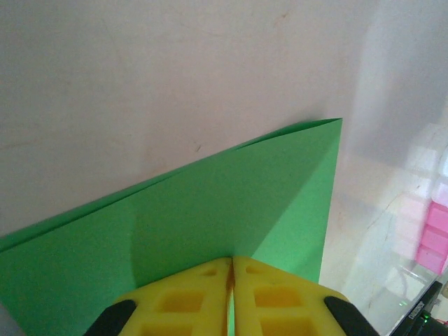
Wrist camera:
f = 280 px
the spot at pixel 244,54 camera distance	68mm.
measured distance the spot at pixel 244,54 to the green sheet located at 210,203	39mm.
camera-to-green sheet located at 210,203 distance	75mm.
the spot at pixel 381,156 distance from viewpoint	141mm.
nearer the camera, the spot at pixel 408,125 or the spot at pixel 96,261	The spot at pixel 96,261.
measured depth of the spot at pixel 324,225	119mm.
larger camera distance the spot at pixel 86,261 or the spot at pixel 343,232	The spot at pixel 343,232.
